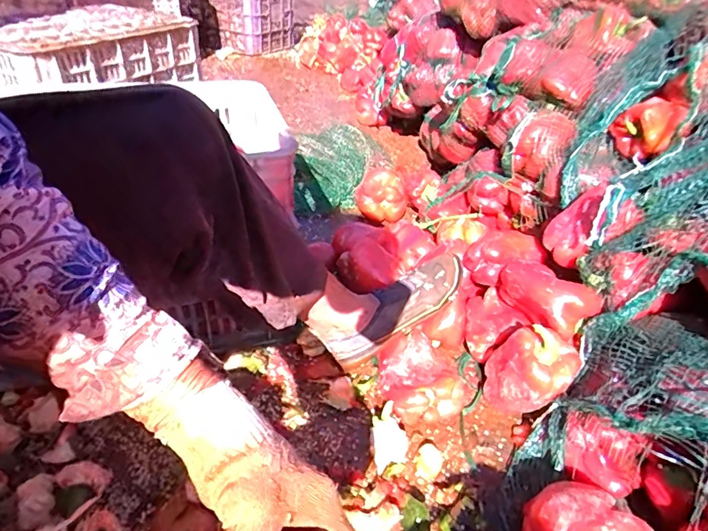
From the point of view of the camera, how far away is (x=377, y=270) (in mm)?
732

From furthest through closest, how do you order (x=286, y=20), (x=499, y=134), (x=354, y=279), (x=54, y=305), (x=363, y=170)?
1. (x=286, y=20)
2. (x=363, y=170)
3. (x=499, y=134)
4. (x=354, y=279)
5. (x=54, y=305)

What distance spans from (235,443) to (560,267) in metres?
0.56

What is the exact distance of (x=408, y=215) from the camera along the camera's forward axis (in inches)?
41.94

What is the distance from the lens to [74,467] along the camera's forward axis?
19.16 inches

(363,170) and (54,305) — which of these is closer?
(54,305)

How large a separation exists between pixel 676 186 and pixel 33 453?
823 mm

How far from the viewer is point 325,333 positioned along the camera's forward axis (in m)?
0.63

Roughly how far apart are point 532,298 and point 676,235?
17.8cm

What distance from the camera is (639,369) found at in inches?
19.40

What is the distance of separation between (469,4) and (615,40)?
13.46 inches

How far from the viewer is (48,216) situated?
25.1cm

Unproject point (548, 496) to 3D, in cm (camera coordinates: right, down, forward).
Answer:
(19.4, 23.1, 46.5)

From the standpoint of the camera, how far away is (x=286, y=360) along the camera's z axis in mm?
672

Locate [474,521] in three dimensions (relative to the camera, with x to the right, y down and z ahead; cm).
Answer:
(13.0, 27.6, 50.4)

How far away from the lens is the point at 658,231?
1.885 feet

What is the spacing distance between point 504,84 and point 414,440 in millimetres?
643

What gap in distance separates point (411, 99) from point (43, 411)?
1.07 metres

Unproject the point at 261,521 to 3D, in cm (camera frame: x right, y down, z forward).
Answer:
(-4.8, 13.4, 24.4)

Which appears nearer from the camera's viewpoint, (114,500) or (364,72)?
(114,500)

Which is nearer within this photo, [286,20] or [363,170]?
[363,170]

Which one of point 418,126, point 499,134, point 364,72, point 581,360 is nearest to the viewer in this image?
point 581,360

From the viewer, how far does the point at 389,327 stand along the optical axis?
0.67 m
